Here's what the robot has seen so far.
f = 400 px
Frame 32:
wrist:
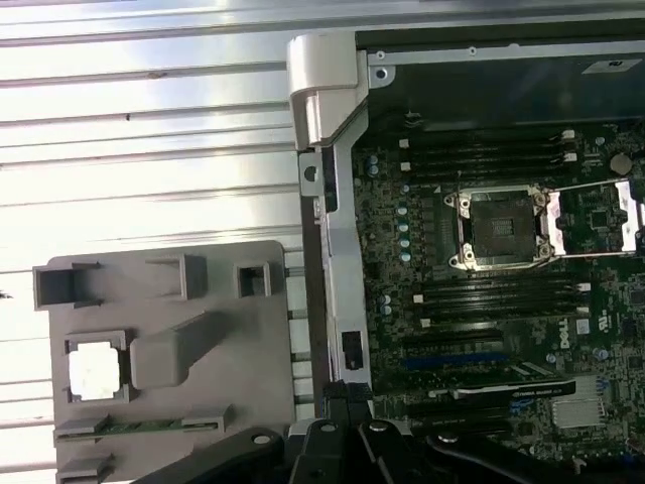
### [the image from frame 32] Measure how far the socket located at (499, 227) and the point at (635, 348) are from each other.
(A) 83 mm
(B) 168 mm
B

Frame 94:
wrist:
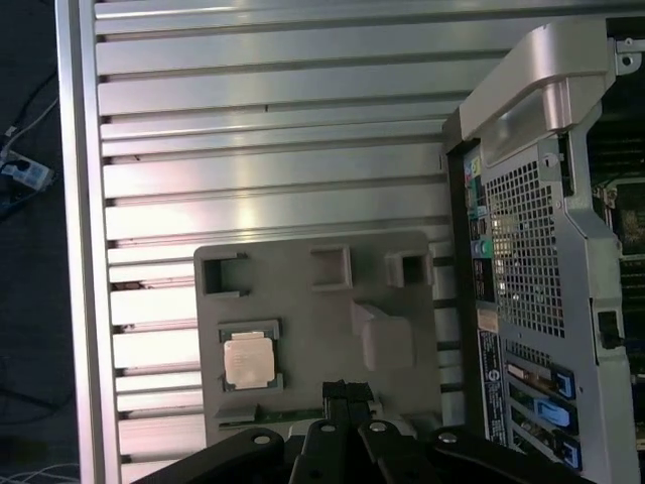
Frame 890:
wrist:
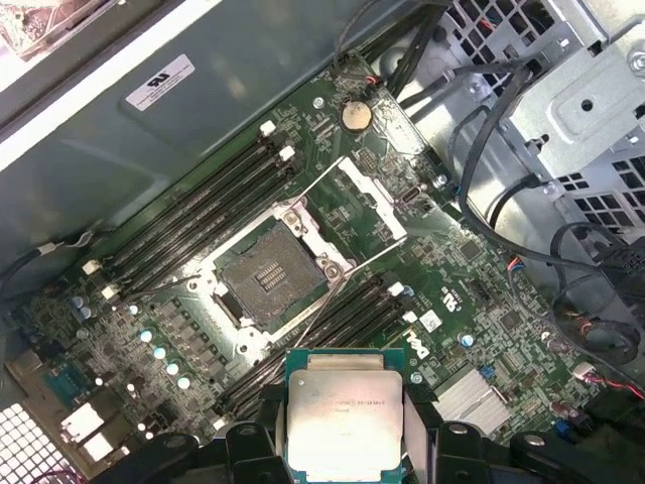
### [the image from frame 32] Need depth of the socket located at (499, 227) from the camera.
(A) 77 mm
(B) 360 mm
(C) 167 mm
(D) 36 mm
B

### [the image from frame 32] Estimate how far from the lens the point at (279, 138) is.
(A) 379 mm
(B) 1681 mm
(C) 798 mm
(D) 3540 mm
A

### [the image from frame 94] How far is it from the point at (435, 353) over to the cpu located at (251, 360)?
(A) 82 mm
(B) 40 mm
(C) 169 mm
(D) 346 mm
C

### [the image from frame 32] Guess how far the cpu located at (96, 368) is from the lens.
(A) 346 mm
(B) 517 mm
A

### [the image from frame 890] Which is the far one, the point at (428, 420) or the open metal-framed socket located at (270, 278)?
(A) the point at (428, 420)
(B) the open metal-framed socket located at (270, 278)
B

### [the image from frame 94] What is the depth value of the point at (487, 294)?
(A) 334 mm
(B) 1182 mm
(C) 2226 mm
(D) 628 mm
A

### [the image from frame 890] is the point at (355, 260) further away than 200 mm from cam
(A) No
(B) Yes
B

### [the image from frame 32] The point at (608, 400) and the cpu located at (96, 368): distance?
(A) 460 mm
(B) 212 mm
A

